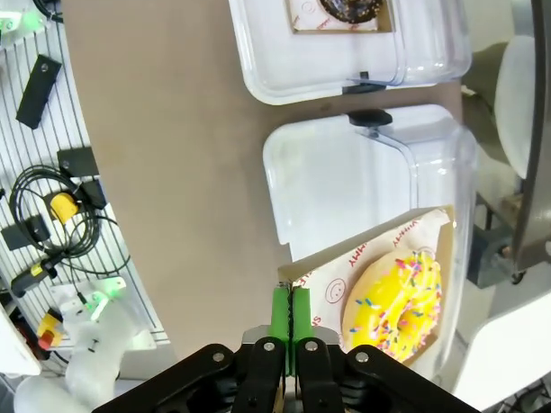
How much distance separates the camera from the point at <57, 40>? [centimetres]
Looks like 48.2 centimetres.
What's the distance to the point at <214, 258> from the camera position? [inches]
Maybe 21.0 inches.
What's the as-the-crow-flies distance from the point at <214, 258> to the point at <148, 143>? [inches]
That's roughly 8.6 inches.
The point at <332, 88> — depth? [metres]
I'd estimate 0.419 metres.
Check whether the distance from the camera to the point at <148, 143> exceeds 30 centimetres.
yep
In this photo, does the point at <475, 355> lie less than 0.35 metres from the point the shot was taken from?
nope
